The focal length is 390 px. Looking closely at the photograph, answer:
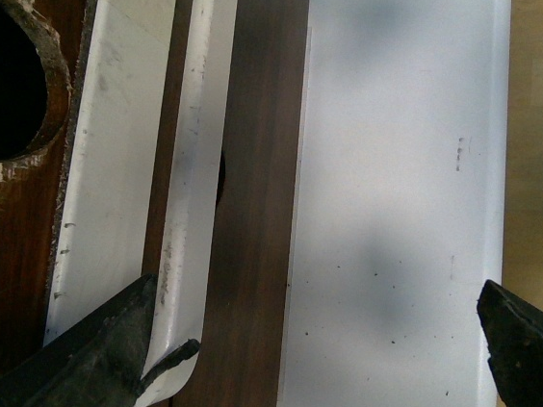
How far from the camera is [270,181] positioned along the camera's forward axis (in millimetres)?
216

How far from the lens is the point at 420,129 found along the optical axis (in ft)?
0.771

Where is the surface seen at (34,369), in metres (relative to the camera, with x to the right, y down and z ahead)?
(-0.042, 0.029, 0.066)

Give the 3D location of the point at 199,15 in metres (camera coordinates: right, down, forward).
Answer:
(-0.019, -0.050, 0.104)

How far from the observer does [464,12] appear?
0.779 feet

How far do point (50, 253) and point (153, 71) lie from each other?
62 millimetres

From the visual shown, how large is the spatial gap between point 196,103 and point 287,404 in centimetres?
20.6

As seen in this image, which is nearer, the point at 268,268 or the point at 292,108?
the point at 268,268

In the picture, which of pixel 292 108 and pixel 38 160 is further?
pixel 292 108

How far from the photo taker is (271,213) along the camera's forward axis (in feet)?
0.720

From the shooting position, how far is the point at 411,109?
24.0 centimetres

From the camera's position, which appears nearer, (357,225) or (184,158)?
(184,158)

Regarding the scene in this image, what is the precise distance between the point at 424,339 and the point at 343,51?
0.631 ft

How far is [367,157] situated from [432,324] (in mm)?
108

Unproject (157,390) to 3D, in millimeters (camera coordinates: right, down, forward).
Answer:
(-27, 44, 88)

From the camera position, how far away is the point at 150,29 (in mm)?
122

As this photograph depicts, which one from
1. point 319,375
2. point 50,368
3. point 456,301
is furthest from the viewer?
point 319,375

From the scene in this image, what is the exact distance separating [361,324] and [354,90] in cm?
15.1

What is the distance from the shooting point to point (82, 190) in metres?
0.101

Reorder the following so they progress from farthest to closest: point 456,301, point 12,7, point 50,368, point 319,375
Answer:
1. point 319,375
2. point 456,301
3. point 12,7
4. point 50,368

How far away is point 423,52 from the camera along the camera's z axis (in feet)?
0.798

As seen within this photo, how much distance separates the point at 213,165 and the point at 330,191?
15.6cm

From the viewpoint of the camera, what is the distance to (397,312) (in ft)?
0.724
